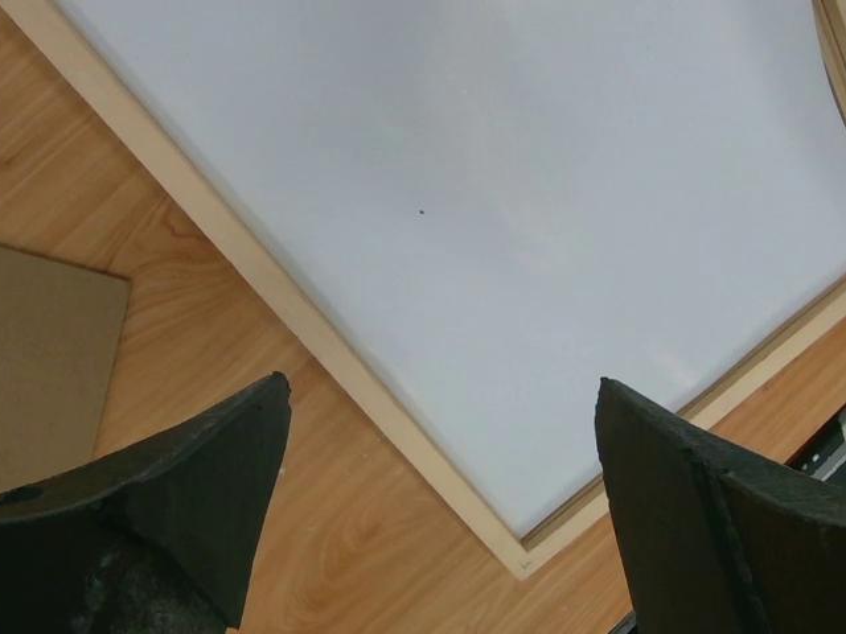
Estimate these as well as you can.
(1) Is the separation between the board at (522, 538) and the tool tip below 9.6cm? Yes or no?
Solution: no
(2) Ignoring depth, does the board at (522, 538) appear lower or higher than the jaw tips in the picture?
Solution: lower
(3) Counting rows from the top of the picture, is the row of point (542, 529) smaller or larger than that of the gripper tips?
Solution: larger
